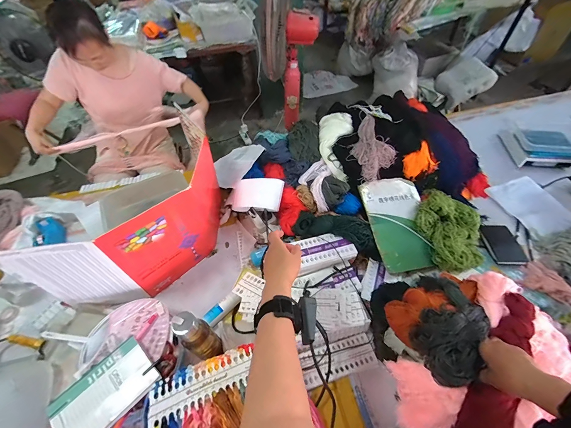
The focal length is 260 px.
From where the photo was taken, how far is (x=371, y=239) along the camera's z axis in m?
0.811

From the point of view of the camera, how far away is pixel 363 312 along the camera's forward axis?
26.57 inches

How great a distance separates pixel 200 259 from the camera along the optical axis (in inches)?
34.02

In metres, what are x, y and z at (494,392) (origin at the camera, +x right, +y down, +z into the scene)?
(0.377, 0.322, 0.474)

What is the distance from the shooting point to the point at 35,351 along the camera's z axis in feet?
2.302

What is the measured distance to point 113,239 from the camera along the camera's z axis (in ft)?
1.973

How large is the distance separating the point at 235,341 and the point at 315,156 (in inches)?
25.72

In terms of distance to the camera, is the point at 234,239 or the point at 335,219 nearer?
the point at 335,219

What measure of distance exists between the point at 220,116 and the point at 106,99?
110.9 cm

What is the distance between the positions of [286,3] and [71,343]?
4.808 feet

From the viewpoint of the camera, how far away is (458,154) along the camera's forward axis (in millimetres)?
1007

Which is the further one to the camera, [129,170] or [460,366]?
[129,170]

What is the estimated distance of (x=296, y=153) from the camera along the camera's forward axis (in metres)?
0.973

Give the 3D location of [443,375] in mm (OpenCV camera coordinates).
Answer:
(290, 295, 481)

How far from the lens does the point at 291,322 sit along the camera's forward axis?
0.393m

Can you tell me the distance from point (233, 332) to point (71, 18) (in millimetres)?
1153

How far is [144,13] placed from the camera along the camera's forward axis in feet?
5.925

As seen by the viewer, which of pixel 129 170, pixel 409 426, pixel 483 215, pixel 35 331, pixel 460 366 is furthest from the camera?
pixel 129 170

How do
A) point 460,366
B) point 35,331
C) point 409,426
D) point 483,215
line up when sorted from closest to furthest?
point 460,366, point 409,426, point 35,331, point 483,215

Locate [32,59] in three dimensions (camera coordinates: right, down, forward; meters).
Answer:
(-1.363, -0.834, 1.412)

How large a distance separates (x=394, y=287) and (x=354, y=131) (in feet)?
1.863

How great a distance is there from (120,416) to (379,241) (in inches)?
30.34

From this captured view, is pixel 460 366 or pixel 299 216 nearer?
pixel 460 366
